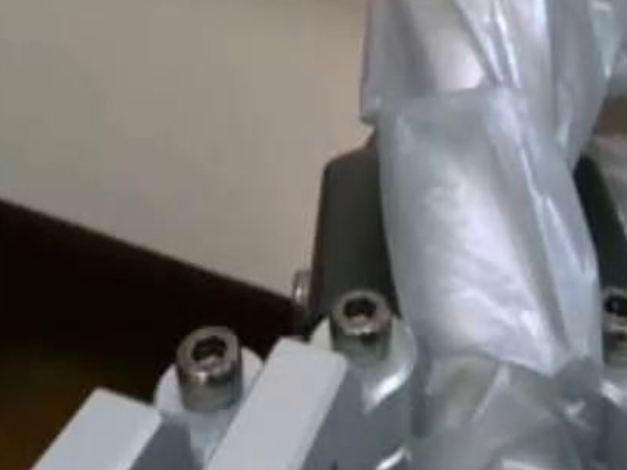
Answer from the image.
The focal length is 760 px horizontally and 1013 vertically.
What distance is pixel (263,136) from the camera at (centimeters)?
30.4 cm
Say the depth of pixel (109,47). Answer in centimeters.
28.5 cm
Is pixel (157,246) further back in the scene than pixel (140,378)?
nope
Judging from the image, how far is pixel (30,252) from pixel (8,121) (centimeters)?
37.7 cm
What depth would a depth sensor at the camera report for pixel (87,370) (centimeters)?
59.4 cm
